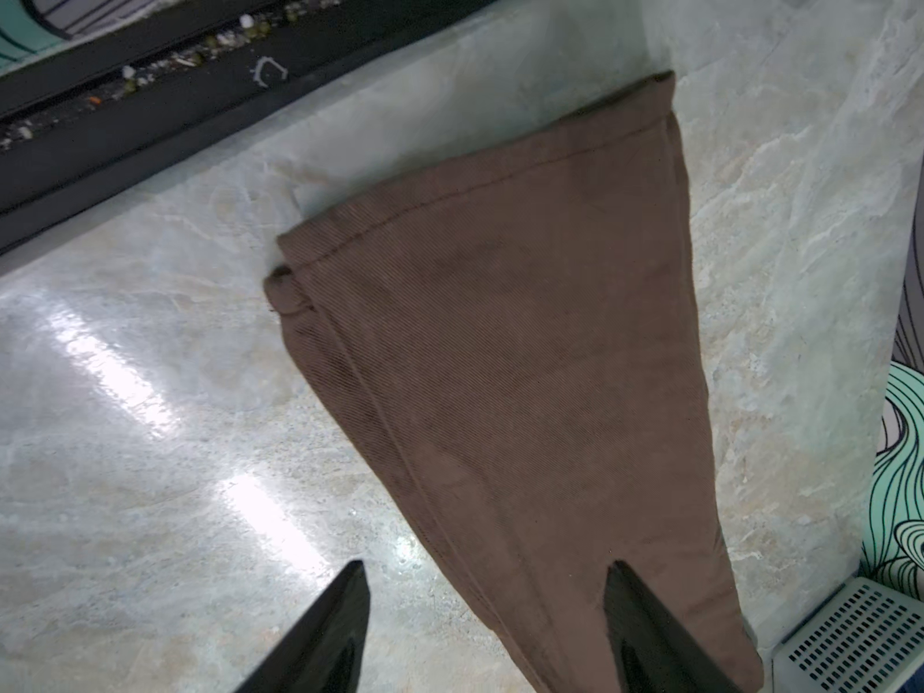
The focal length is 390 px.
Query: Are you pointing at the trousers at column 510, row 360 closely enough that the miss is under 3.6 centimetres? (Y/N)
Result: Y
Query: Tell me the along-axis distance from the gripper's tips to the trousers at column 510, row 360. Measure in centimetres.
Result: 11.8 centimetres
